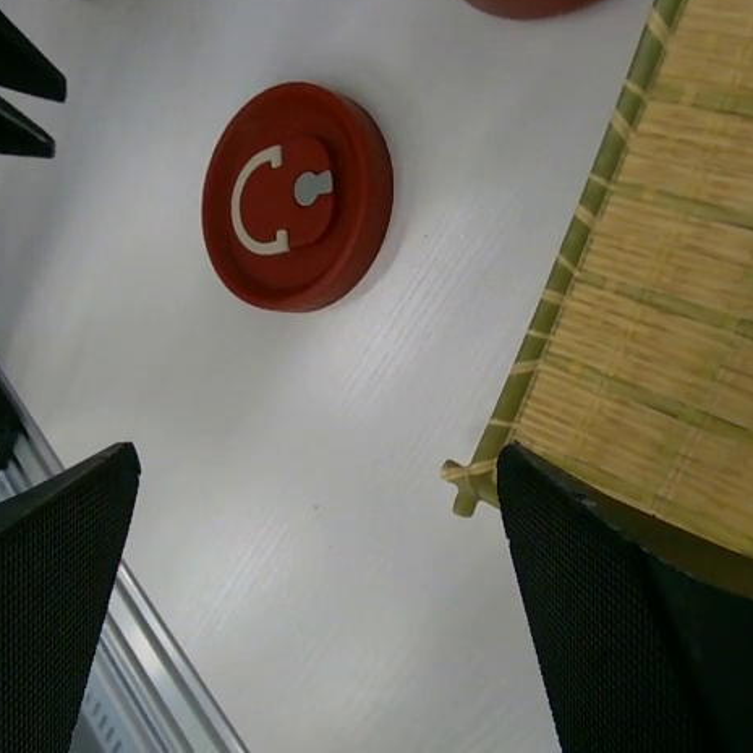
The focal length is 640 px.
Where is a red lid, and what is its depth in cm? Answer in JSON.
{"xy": [298, 193], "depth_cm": 31.8}
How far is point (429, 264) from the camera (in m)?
0.293
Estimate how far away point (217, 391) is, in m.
0.383
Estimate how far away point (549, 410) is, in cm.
24.9
